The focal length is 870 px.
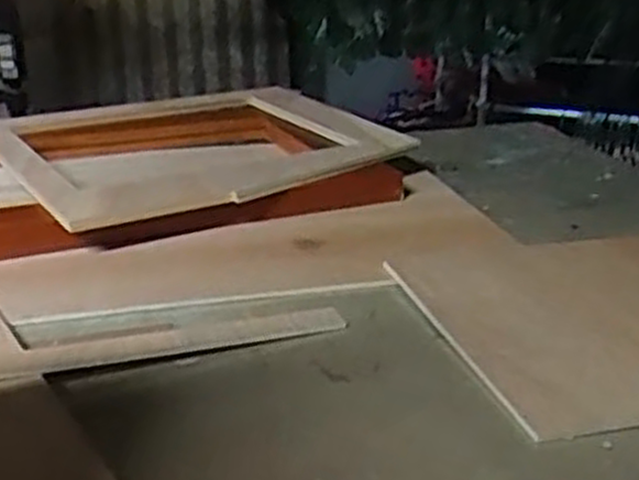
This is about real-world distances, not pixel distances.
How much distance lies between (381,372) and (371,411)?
51 millimetres

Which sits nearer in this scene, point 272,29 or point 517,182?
point 517,182

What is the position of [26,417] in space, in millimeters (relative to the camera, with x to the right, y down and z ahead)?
(-173, 105, 508)

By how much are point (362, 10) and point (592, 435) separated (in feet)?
3.58

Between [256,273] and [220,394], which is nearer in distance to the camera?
[220,394]

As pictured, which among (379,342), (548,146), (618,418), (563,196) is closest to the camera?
(618,418)

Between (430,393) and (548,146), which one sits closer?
(430,393)

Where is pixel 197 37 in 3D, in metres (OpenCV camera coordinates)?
(-0.339, -0.560, 2.393)

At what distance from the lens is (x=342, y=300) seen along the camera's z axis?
686 millimetres

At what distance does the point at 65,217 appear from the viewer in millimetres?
722

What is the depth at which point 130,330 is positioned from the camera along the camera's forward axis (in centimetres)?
63.4

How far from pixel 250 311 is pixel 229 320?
0.03m

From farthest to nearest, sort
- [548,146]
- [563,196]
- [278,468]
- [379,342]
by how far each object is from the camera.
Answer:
[548,146], [563,196], [379,342], [278,468]

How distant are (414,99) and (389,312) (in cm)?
170.7

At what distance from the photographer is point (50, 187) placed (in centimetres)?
77.4

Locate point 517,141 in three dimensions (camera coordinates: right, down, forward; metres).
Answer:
(0.255, -0.127, 1.124)

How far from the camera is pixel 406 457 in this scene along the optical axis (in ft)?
1.65

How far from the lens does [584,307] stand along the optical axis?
2.162 ft

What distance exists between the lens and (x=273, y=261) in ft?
2.44

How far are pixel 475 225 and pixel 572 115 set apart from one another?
3.787ft

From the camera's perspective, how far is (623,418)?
21.78 inches

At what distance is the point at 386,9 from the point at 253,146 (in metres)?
0.58

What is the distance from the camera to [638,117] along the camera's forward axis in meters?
1.81
